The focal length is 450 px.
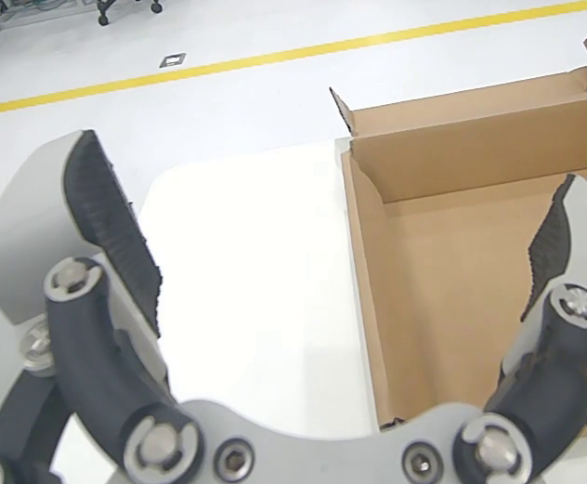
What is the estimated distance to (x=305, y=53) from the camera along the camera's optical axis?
6.581 feet

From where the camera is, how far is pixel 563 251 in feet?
0.315

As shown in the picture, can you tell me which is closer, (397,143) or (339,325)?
(339,325)

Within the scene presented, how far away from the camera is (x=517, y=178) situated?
38.0cm

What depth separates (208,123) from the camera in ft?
5.976

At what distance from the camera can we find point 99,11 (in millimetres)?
2945

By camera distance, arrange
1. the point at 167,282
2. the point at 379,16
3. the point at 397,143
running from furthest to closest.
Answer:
the point at 379,16, the point at 167,282, the point at 397,143

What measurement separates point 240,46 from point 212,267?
6.797 ft

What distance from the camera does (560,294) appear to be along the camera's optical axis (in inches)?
3.21

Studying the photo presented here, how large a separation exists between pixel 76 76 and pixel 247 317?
8.263ft

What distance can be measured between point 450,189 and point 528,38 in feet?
5.836

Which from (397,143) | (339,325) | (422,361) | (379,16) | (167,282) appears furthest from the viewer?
(379,16)

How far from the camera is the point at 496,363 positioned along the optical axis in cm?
29.3

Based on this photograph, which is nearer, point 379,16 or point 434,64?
point 434,64

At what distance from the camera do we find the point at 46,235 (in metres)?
0.091

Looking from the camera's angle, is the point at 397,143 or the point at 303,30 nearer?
the point at 397,143

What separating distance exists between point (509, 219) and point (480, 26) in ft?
6.202

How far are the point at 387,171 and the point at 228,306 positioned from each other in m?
0.175

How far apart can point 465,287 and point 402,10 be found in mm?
2160

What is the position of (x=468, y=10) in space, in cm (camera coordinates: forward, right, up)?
(194.0, 85.4, 111.2)

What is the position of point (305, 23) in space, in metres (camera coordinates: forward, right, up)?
(2.199, 0.055, 1.149)

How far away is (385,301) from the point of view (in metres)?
0.284

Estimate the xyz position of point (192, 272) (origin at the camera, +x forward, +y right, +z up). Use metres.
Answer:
(0.408, -0.088, -0.026)
